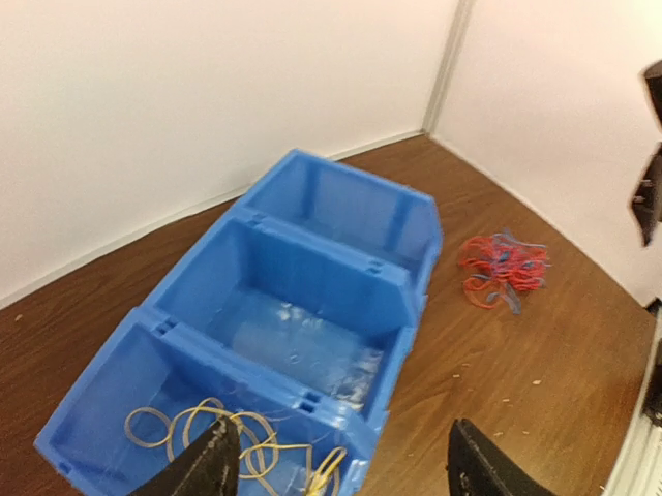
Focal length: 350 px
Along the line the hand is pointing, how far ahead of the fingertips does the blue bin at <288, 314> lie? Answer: 11.4 in
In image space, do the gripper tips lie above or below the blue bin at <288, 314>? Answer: below
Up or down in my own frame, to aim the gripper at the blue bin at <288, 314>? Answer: down
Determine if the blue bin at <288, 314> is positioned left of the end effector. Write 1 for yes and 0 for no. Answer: 1
